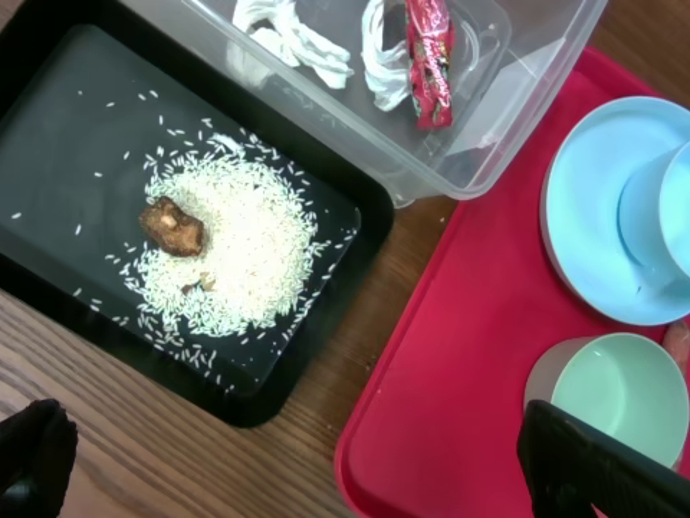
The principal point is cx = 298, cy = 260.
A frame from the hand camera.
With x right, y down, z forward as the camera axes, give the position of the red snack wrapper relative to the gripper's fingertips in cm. (9.6, -19.5, 23.1)
